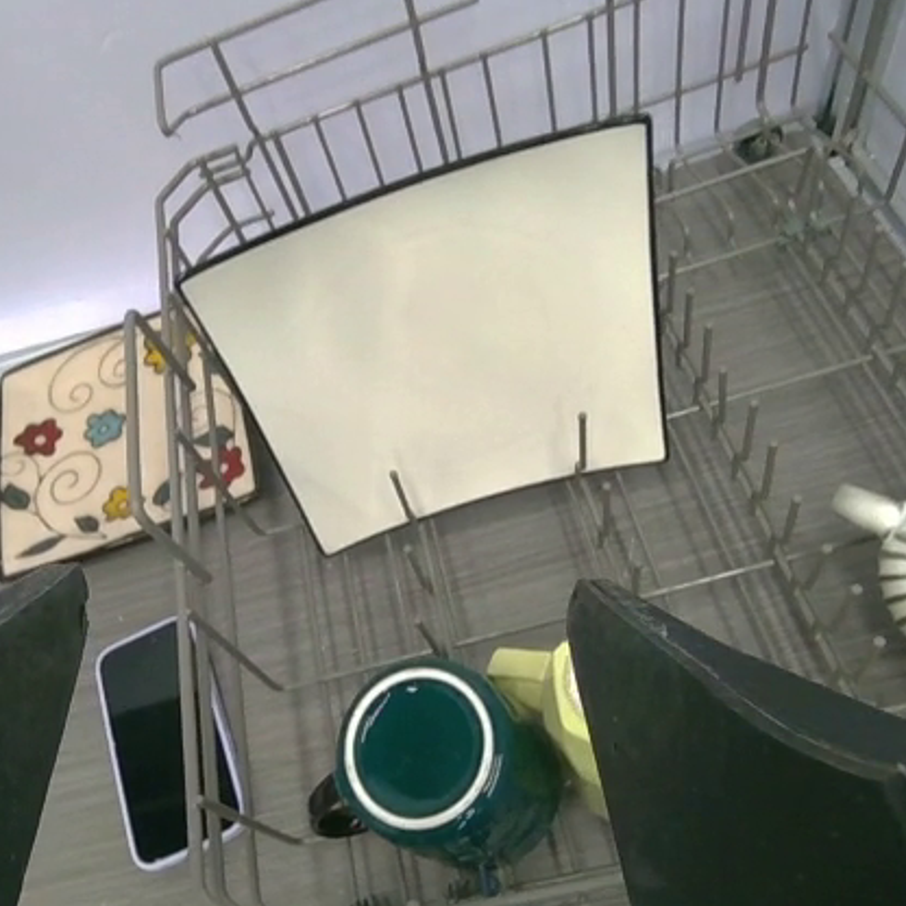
Should the operator aim the camera further left or right to frame the phone in the middle? Answer: left
If I poke the right side of the phone, as seen in the image, does it move closer to the green mug? Answer: no
If you covered the half of the photo that does show the part of the dish rack at (826, 362), which half would stay visible, left or right? Answer: left
